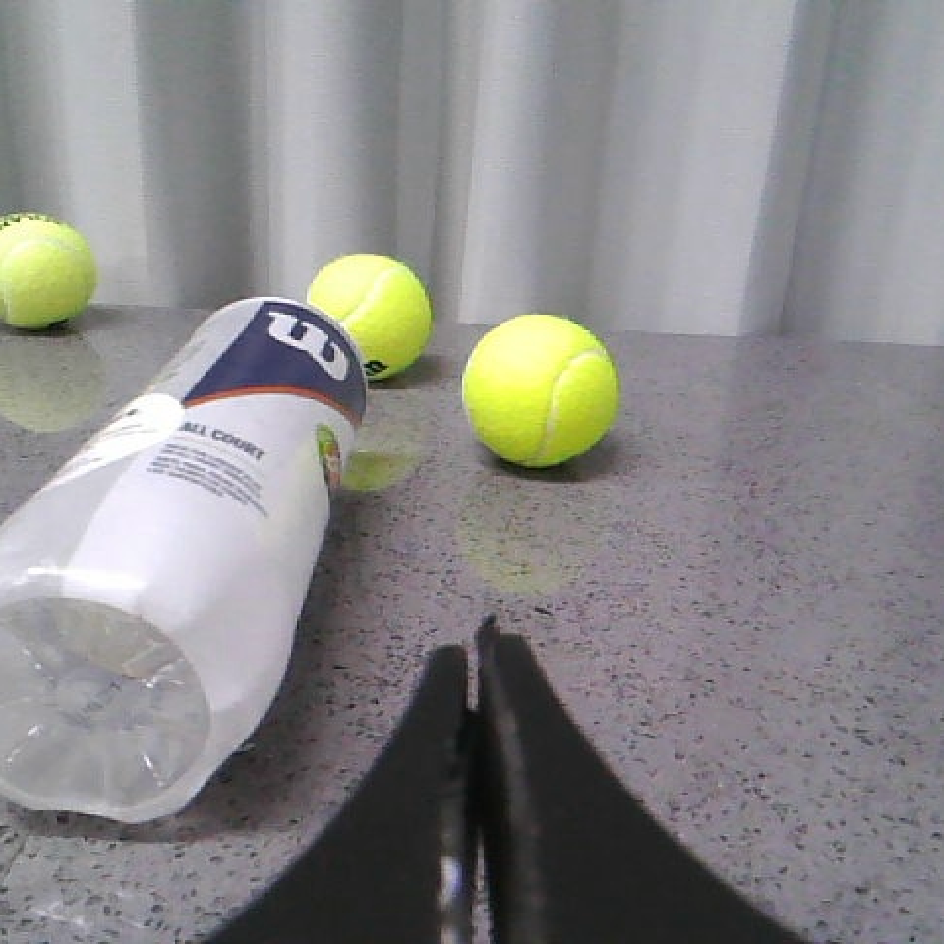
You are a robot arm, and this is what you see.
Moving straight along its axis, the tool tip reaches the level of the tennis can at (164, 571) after 8.4 cm.
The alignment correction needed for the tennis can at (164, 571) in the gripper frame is 6.6 cm left and 2.5 cm down.
